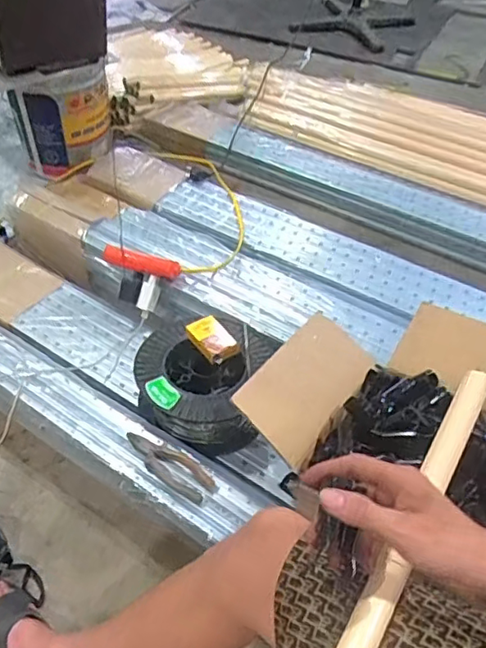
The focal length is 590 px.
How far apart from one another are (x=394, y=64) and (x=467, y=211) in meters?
1.02

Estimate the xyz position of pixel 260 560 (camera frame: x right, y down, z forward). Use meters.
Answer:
(0.017, 0.229, 0.551)

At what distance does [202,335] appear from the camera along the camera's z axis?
101.3cm

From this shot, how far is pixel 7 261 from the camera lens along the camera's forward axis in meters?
1.30

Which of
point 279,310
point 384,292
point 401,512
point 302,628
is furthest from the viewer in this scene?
point 384,292

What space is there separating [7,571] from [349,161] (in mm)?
1315

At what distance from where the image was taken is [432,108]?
187.8 centimetres

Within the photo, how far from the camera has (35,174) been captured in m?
1.69

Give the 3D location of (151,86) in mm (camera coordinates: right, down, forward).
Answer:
(-289, -735, 1898)

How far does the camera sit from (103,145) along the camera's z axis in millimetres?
1699

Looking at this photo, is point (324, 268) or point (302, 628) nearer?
point (302, 628)

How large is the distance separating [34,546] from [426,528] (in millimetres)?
740

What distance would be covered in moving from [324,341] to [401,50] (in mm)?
1810

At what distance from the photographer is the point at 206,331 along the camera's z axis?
3.328 feet

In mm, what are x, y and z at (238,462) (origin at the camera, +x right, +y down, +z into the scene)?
(-8, 235, 978)

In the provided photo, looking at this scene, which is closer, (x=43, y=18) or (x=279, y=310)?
(x=279, y=310)

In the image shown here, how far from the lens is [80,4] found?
1384mm

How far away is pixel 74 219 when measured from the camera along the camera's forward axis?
1.32 meters

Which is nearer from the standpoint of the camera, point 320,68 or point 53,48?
point 53,48

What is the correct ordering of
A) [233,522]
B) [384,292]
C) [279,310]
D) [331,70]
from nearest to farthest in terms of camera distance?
[233,522] → [279,310] → [384,292] → [331,70]

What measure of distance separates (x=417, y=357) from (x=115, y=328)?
23.31 inches

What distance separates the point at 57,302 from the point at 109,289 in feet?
0.41

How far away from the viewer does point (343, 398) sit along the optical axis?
90.0 centimetres
